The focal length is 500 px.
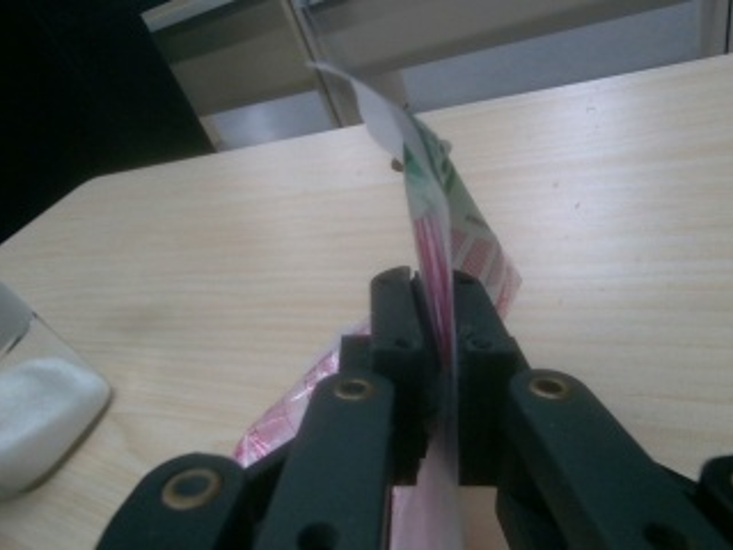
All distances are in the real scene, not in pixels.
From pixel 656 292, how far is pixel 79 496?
0.289 metres

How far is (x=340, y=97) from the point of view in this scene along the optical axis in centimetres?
181.2

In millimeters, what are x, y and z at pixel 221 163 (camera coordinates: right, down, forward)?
(-161, -123, 553)

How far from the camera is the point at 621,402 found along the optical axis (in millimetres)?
183

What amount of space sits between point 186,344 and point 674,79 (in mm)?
379

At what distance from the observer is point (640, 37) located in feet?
6.500

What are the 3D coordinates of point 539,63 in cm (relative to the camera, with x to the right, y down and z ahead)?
(74.7, -91.5, 212.9)

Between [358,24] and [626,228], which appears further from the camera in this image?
[358,24]

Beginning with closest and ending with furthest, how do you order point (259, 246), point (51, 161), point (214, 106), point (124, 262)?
point (259, 246), point (124, 262), point (51, 161), point (214, 106)

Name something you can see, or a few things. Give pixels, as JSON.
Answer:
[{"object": "film", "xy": [438, 276]}]

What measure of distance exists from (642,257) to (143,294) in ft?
1.111

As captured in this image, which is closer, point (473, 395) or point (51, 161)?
point (473, 395)

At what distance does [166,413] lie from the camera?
27.1cm

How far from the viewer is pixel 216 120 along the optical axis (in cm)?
243.4

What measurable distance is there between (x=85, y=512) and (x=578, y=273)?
10.30 inches

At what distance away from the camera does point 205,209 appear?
0.470 meters

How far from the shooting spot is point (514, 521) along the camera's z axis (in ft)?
0.227

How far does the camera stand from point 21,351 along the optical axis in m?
0.251
